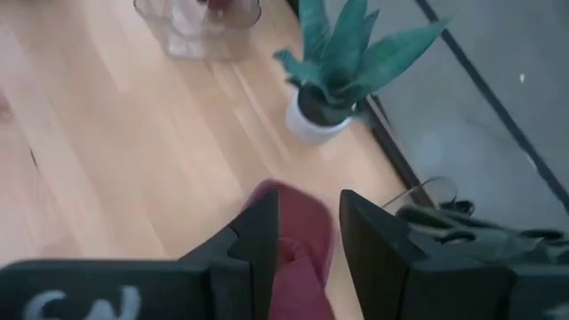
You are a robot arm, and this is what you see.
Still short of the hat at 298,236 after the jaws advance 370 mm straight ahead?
No.
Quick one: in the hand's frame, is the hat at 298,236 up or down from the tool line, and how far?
A correction of 207 mm down.
